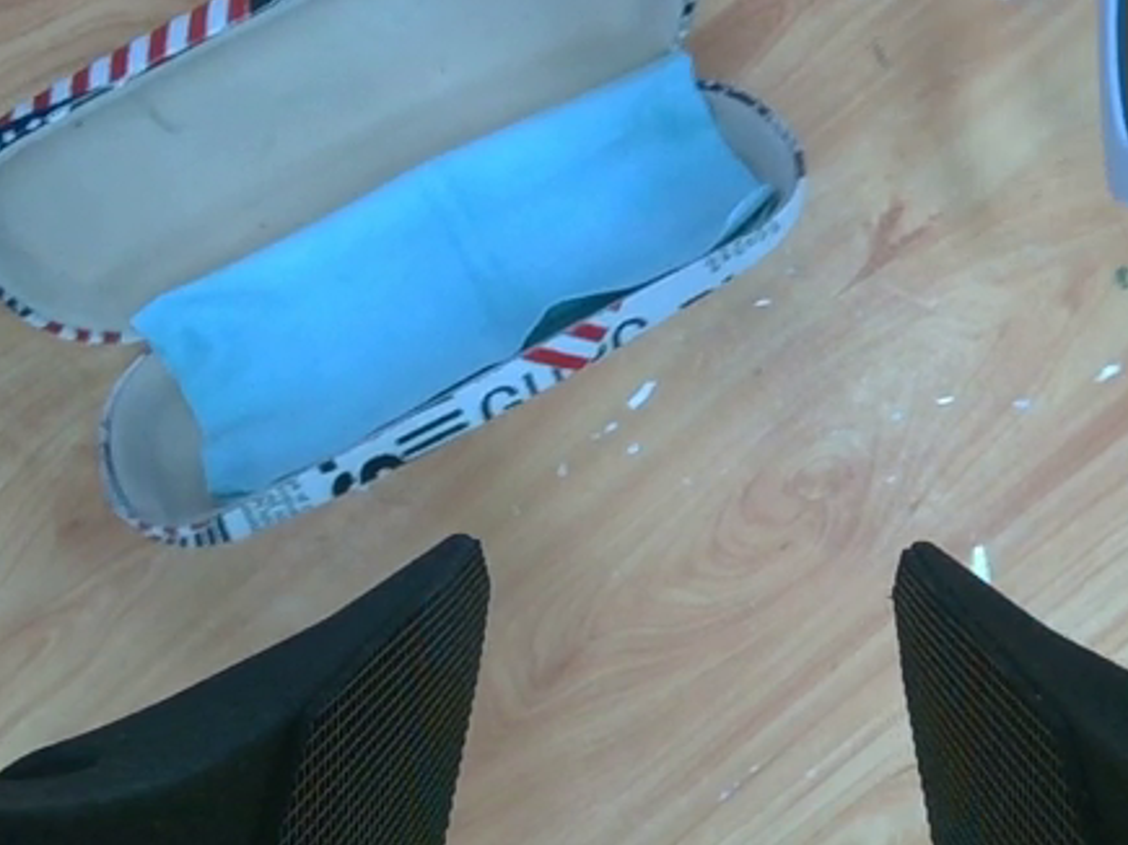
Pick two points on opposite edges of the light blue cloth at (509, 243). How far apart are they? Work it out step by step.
True span ≈ 13.3 cm
Endpoints: (189, 404), (723, 137)
Apparent span = √((723 − 189)² + (404 − 137)²) = 597 px
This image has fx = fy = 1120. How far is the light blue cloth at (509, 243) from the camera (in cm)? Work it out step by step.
Distance = focal length × true span / apparent span = 1120 × 13.3 / 597 = 25.0 cm
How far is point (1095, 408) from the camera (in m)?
0.30
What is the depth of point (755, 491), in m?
0.28
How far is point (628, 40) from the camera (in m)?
0.26
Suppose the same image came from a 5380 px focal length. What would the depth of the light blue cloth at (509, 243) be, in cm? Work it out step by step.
Distance = focal length × true span / apparent span = 5380 × 13.3 / 597 = 119.9 cm
